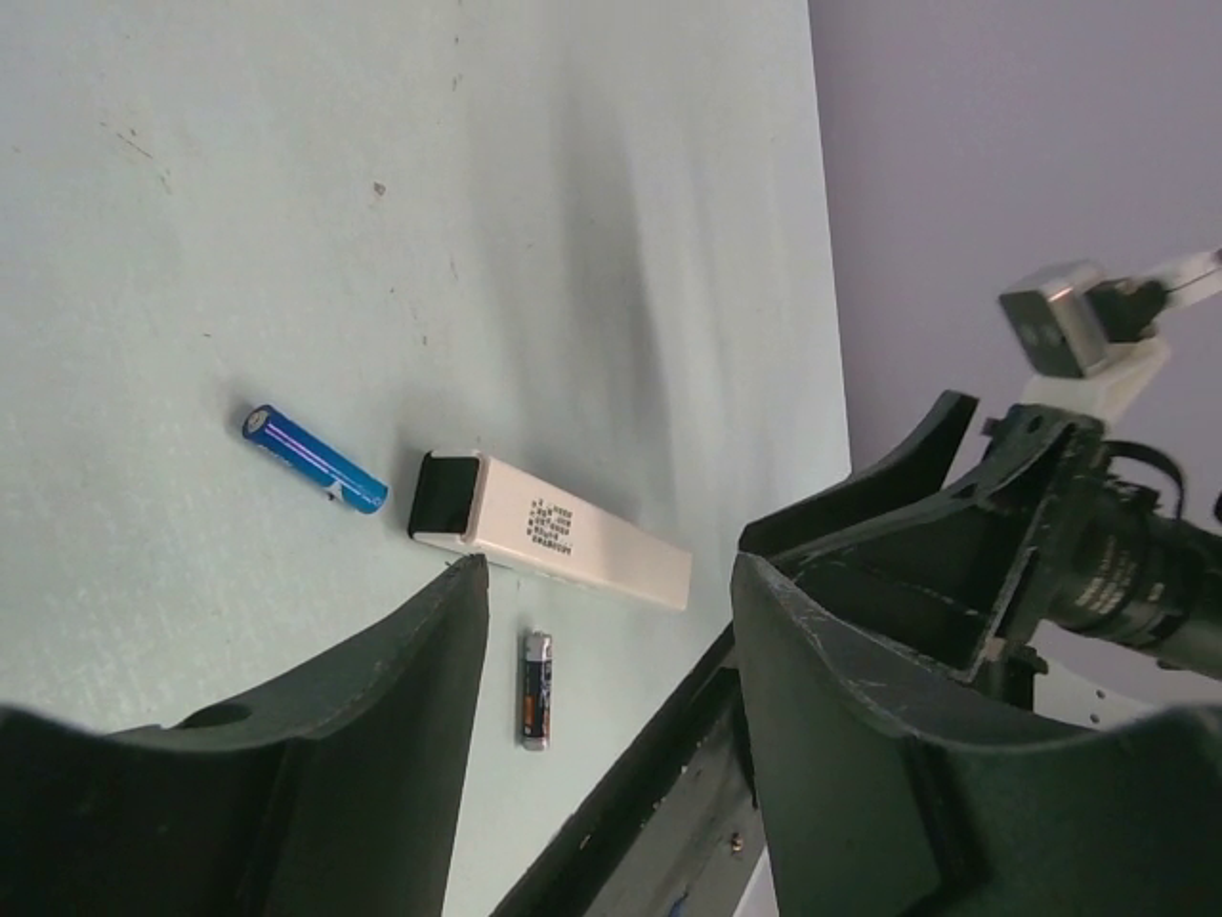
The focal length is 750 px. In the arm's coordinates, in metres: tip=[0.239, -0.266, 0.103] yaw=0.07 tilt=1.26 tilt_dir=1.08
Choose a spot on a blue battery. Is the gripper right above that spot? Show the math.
Blue battery: at (350, 486)
Going straight down, the gripper lands at: (296, 541)
Gap right in the picture ~ 0.011 m
Gap up in the picture ~ 0.015 m
Picture right, in the arm's axes = (cos(yaw), sin(yaw)) = (cos(0.07), sin(0.07)) = (0.998, 0.070)
Picture up, in the arm's axes = (-sin(yaw), cos(yaw)) = (-0.070, 0.998)
Move = gap right * picture right + gap up * picture up = 0.011 * (0.998, 0.070) + 0.015 * (-0.070, 0.998) = (0.010, 0.016) m
Goal = tip + move = (0.239, -0.266) + (0.010, 0.016) = (0.249, -0.250) m
Distance to move = sqrt(0.010**2 + 0.016**2) = 0.019 m
Lined up (within 0.02 m)? 0.019 < 0.02, so yes
